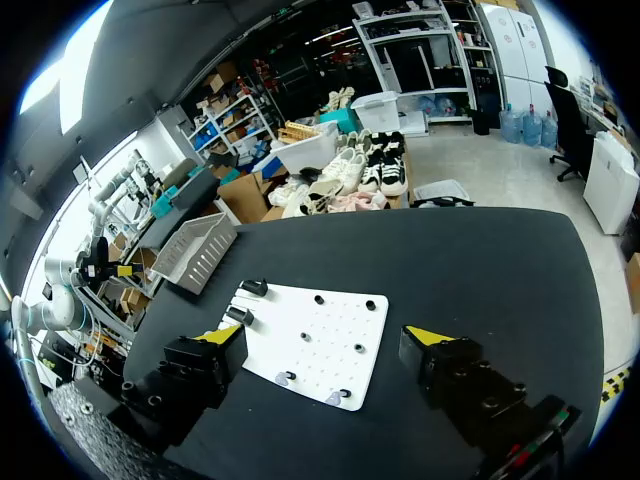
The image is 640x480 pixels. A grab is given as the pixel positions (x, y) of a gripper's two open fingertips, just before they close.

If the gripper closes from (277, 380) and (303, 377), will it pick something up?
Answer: Yes

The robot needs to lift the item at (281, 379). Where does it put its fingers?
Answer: [[280, 362], [305, 398]]

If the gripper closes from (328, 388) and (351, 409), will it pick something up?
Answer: Yes

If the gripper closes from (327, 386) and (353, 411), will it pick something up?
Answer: Yes

